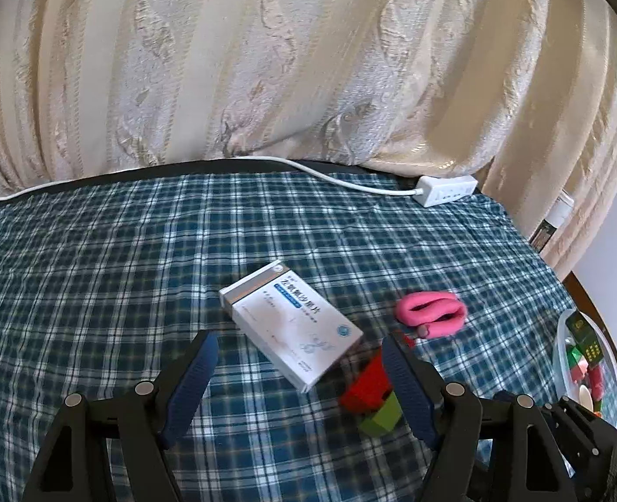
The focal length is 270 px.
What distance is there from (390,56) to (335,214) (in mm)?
222

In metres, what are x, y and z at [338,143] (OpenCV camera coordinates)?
(0.046, -0.164, 0.387)

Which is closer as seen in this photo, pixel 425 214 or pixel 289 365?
pixel 289 365

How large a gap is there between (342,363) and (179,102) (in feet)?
1.269

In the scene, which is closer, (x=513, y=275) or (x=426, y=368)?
(x=426, y=368)

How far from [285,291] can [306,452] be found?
126 millimetres

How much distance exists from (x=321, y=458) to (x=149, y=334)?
0.162m

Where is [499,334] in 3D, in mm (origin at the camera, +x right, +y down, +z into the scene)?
(219, 91, 239)

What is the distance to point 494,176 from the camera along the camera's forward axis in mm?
535

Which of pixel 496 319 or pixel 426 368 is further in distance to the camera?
pixel 496 319

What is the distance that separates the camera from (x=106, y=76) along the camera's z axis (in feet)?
0.745

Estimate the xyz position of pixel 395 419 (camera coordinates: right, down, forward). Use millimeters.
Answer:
(57, 107, 141)

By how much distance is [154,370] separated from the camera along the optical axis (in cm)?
16.0

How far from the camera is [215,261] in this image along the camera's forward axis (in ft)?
0.822

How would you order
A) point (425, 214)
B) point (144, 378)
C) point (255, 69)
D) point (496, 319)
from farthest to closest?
point (425, 214) > point (255, 69) > point (496, 319) > point (144, 378)

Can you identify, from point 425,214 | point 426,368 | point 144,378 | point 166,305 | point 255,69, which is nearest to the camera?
point 426,368

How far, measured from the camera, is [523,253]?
380 mm

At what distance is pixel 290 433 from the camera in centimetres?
14.9

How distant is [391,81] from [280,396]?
1.212 ft

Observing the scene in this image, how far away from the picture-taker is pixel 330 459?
0.459 ft

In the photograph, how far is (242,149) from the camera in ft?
1.298

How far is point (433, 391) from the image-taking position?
72 mm

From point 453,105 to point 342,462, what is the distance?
0.524 m
